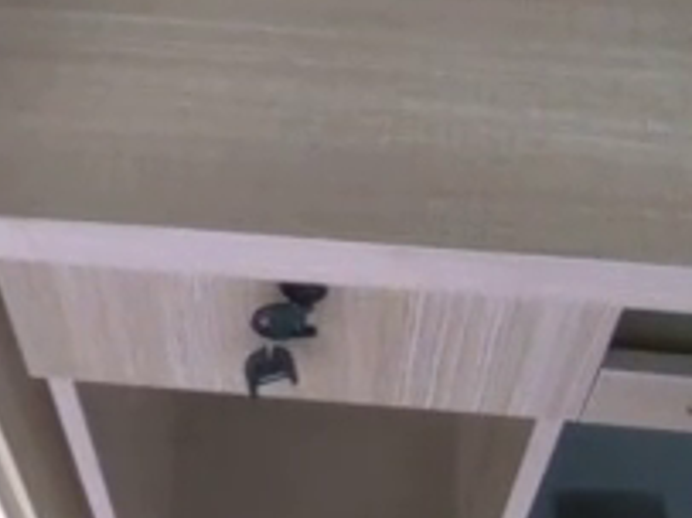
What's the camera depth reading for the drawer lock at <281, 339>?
Somewhere near 51.7cm.
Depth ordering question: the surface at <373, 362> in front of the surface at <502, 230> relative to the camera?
No.
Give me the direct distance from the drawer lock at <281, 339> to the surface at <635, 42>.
Roughly 22.3cm.
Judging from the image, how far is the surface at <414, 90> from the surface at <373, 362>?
approx 13.3cm
